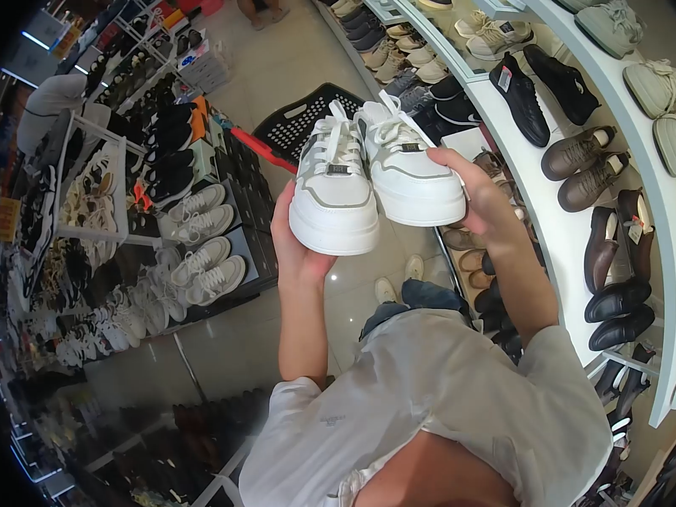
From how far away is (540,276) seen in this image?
26.0 centimetres

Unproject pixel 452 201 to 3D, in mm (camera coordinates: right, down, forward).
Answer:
(112, -51, 235)

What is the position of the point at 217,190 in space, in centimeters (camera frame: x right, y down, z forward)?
(-46.6, -23.8, 90.8)

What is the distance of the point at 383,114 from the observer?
11.74 inches

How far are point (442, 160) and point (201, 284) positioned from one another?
85.3 centimetres

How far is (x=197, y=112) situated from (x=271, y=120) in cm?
38.3

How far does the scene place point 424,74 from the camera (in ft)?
3.126

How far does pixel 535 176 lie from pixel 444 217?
0.541 meters

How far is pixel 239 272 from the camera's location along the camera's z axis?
892 mm

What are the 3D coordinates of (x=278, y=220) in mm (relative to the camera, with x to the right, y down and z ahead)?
(-71, -40, 308)

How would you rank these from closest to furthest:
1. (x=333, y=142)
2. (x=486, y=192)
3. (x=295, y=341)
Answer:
(x=486, y=192) → (x=333, y=142) → (x=295, y=341)

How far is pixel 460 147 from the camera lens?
0.879 meters

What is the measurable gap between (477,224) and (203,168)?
97.4 cm

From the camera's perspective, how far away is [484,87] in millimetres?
551

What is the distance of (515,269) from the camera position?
10.49 inches

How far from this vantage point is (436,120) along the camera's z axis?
1.003m

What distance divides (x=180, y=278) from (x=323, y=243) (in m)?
0.806

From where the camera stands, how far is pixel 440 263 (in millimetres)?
1366

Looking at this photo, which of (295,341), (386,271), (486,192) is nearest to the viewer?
(486,192)

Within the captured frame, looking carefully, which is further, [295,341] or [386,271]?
[386,271]

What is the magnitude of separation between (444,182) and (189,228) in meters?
0.918

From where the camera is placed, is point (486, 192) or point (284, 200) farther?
point (284, 200)
